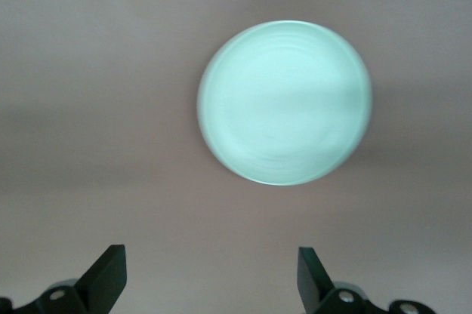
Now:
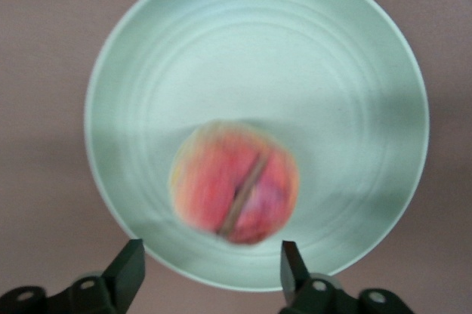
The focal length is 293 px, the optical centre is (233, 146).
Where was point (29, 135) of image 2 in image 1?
[157, 98]
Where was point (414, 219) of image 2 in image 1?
[366, 151]
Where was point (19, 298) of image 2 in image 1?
on the gripper
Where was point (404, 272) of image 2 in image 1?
[359, 179]
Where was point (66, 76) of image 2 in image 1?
[186, 66]
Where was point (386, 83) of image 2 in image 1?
[357, 81]
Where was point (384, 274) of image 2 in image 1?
[349, 180]
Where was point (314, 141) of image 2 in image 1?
[320, 108]
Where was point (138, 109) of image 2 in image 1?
[229, 87]
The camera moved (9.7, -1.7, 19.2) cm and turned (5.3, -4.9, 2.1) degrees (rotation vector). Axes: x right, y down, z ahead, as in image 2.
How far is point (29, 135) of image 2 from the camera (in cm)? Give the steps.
In image 1: (157, 98)
Lens distortion: small
Without the rotation = (157, 98) rotated by (-5.3, 4.9, -2.1) degrees = (183, 128)
Parallax in x = 183 - 29 = 154 px
Pixels from centre = 183 - 233 = -50 px
Depth = (focal length * move right - pixels from centre * move ahead) / parallax = (293 * 9.7 - (-50) * 19.2) / 154 = (2842.1 - (-960)) / 154 = 3802.1 / 154 = 24.7 cm
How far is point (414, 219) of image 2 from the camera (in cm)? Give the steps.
In image 1: (366, 151)
Lens distortion: small
Without the rotation = (366, 151) rotated by (-5.3, 4.9, -2.1) degrees = (399, 173)
Parallax in y = 173 - 219 = -46 px
Pixels from centre = 173 - 146 = 27 px
Depth = (focal length * move down - pixels from centre * move ahead) / parallax = (293 * (-1.7) - 27 * 19.2) / (-46) = (-498.1 - 518.4) / (-46) = -1016.5 / (-46) = 22.1 cm
